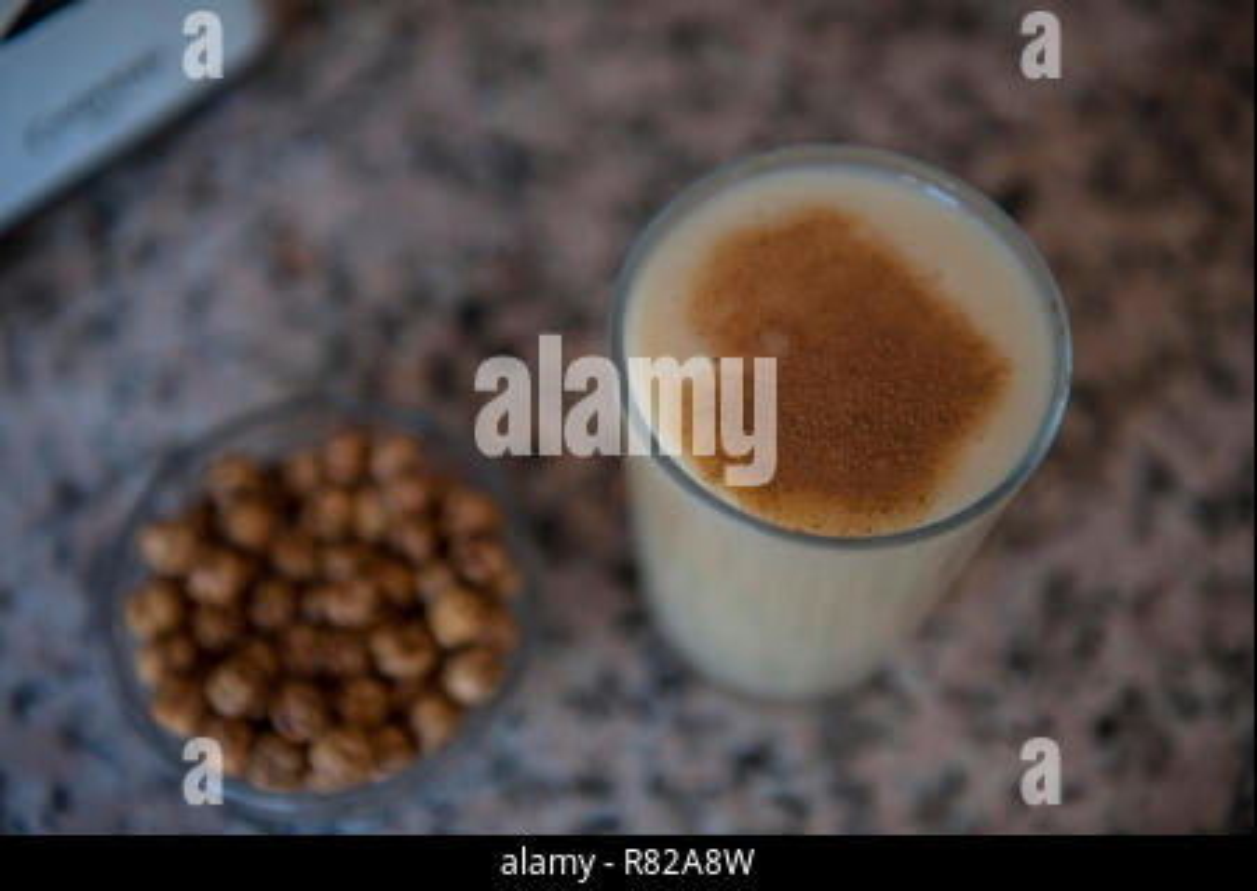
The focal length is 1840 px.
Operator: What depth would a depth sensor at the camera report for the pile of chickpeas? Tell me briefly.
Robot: Approximately 0.367 m.
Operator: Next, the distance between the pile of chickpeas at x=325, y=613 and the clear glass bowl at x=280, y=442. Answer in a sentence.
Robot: It's about 0.045 m.
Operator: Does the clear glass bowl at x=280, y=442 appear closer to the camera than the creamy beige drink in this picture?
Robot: no
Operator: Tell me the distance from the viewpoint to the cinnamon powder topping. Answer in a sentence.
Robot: Its depth is about 0.309 m.
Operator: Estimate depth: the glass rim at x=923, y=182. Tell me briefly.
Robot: Around 0.328 m.
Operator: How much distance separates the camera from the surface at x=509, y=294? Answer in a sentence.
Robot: That's 0.410 m.
